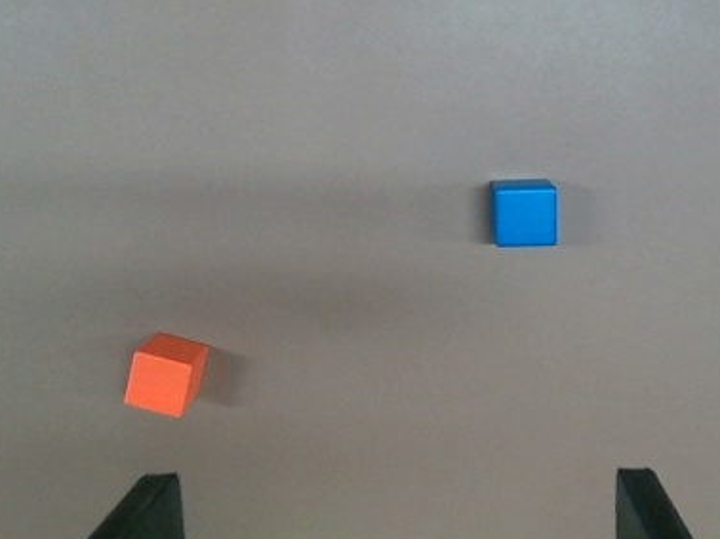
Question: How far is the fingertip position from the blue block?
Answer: about 44.2 centimeters

